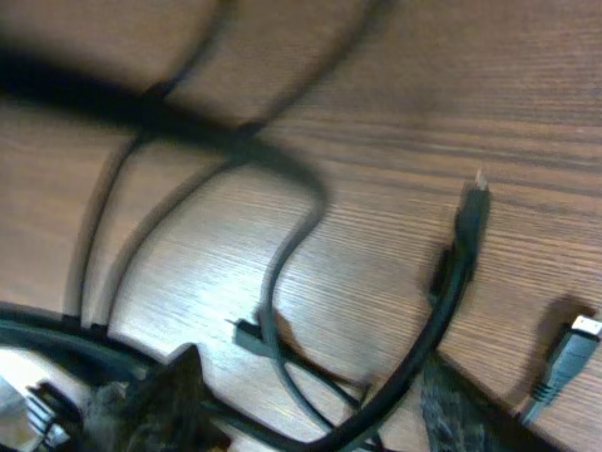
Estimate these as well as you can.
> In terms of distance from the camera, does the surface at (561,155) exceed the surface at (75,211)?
no
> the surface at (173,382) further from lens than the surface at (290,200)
no
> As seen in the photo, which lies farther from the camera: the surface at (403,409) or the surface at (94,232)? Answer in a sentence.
Depth comparison of the surface at (403,409) and the surface at (94,232): the farther is the surface at (94,232).
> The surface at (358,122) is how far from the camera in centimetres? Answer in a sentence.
The picture puts the surface at (358,122) at a depth of 22.3 cm.
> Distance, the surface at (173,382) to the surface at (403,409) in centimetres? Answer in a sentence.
As the crow flies, the surface at (173,382) to the surface at (403,409) is 19.5 cm.
